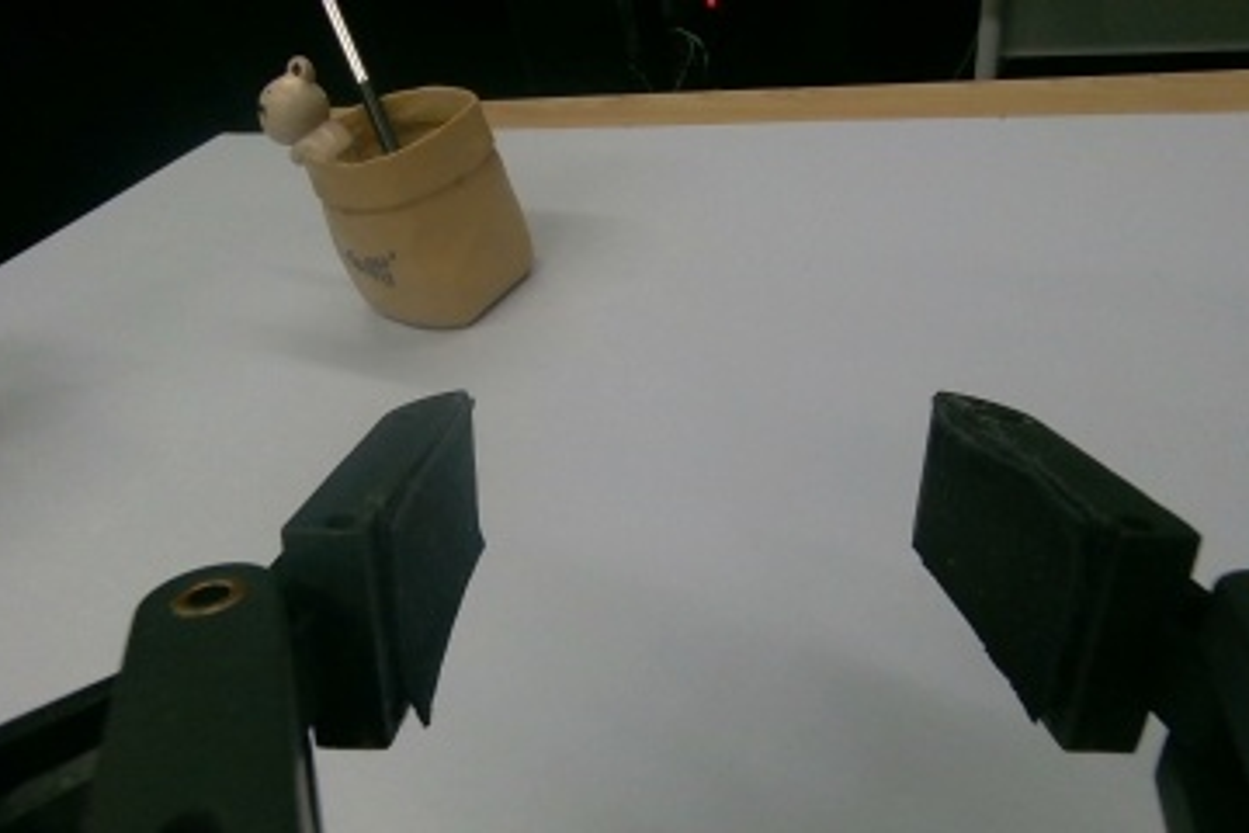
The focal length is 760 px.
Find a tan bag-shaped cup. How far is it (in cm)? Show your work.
Location: (428, 227)
Opposite edges: (334, 244), (505, 178)
Apparent span = √((505 − 334)² + (244 − 178)²) = 183 px
Actual span ≈ 7.5 cm
Distance = focal length × actual span / apparent span = 760 × 7.5 / 183 = 31.1 cm
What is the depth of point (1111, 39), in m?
1.35
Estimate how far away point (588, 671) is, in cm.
18.5
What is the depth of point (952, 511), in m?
0.09
